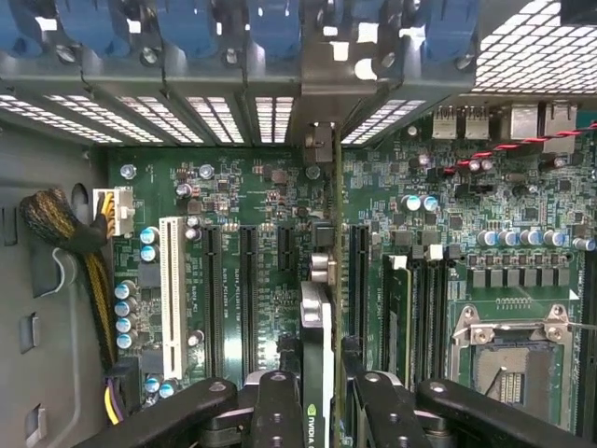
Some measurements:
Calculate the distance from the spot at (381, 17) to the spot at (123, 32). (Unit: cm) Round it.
6

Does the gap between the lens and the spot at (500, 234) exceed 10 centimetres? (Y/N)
Y

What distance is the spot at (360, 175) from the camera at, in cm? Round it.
21

